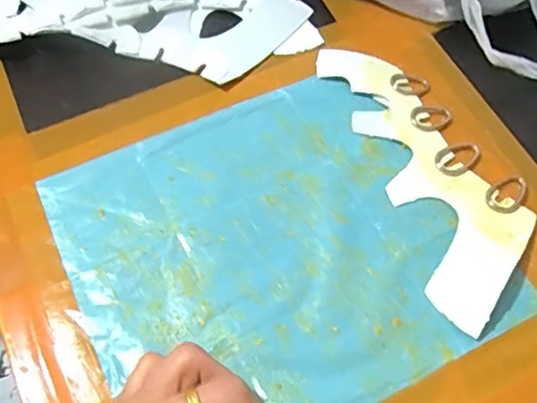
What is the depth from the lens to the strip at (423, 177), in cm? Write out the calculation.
Opposite edges: (334, 50), (477, 340)
Physical size across the view ≈ 21.0 cm
Apparent size = sqrt((477 - 334)^2 + (340 - 50)^2) = 323 px
Focal length ≈ 560 px
Depth = focal length * physical size / apparent size = 560 * 21.0 / 323 = 36.4 cm
